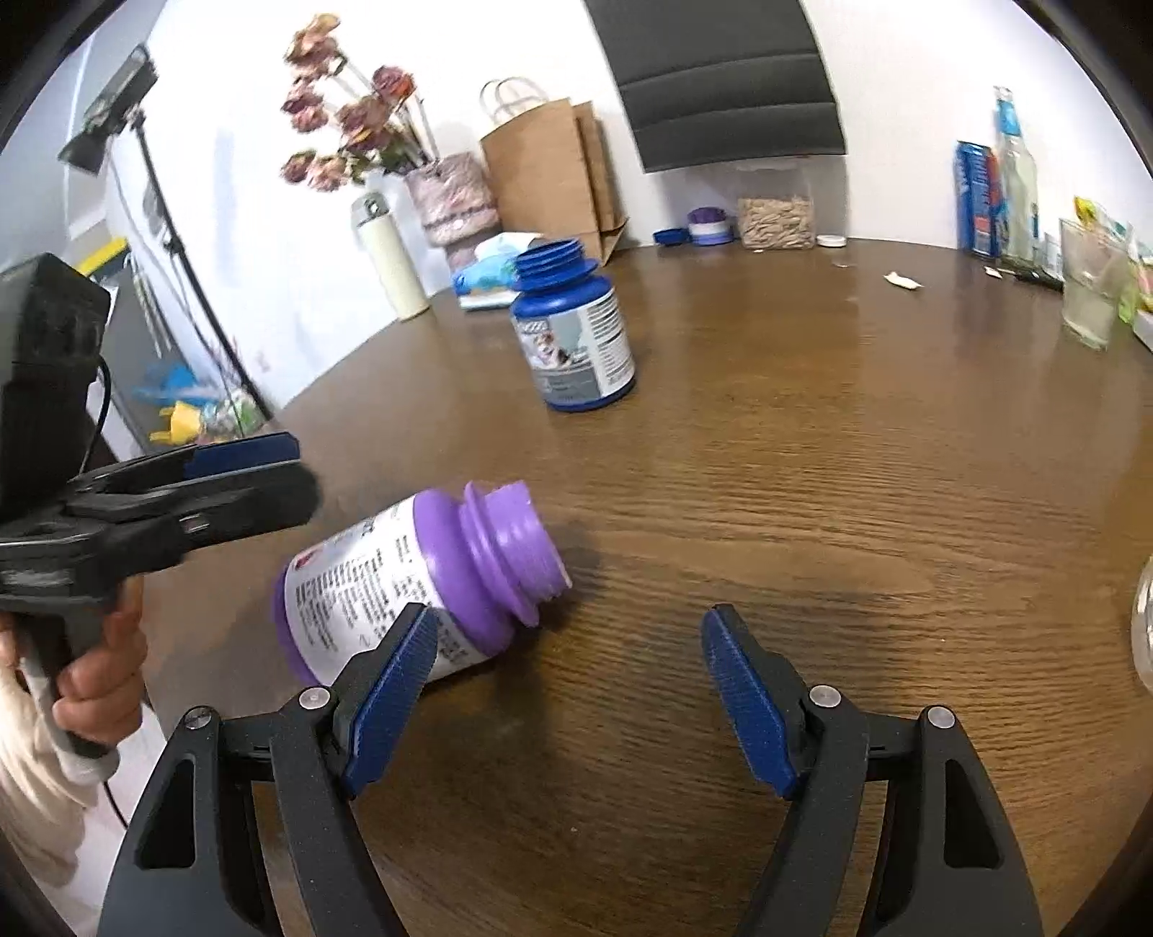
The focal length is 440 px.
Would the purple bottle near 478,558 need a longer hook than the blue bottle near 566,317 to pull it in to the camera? No.
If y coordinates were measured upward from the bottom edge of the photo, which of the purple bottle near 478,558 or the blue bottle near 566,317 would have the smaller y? The purple bottle.
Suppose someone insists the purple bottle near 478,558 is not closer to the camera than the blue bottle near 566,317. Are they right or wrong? Wrong.
